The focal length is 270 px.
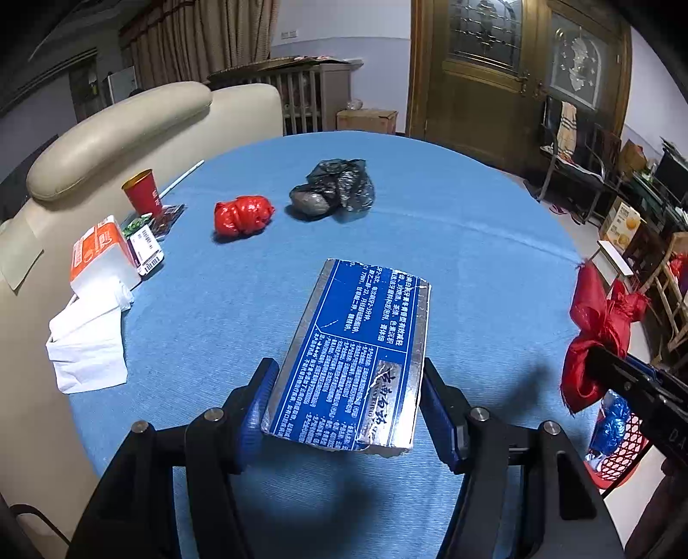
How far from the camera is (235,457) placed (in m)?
0.062

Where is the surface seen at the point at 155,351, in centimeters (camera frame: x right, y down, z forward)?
(-18.8, 5.5, 21.2)

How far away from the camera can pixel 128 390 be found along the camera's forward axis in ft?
0.597

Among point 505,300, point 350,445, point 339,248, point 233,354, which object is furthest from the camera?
point 339,248

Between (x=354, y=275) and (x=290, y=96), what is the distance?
7.093 feet

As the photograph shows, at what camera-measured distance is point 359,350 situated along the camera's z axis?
106mm

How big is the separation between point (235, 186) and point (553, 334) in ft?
1.735

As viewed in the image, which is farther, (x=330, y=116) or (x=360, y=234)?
(x=330, y=116)

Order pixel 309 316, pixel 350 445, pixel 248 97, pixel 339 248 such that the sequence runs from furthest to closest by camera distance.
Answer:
pixel 248 97 > pixel 339 248 > pixel 309 316 > pixel 350 445

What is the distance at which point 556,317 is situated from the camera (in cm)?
23.0

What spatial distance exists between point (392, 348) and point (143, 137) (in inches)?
24.79

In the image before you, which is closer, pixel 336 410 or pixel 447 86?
pixel 336 410

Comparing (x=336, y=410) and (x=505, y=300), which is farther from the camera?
(x=505, y=300)

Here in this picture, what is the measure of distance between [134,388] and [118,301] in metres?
0.105

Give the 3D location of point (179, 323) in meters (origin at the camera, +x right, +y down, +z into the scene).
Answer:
(-0.168, 0.028, 0.234)

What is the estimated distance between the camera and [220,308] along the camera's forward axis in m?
0.247

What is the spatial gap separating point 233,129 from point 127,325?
0.660 meters

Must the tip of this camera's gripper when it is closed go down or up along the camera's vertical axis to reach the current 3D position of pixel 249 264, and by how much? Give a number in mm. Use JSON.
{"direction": "up", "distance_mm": 70}

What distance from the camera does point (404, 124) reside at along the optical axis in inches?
82.35

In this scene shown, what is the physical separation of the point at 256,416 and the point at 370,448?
1.64 inches

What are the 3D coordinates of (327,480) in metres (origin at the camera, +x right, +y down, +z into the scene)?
(-0.011, 0.126, 0.149)

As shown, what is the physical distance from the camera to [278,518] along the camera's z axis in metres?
0.128

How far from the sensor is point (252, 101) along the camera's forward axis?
25.54 inches

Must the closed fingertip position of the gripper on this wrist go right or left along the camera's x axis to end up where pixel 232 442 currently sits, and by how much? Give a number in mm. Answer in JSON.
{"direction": "left", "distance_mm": 33}

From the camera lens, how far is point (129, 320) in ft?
0.775

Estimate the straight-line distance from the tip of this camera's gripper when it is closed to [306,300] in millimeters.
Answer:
129

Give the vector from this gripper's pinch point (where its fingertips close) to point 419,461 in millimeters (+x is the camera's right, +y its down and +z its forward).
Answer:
(54, 82, 25)
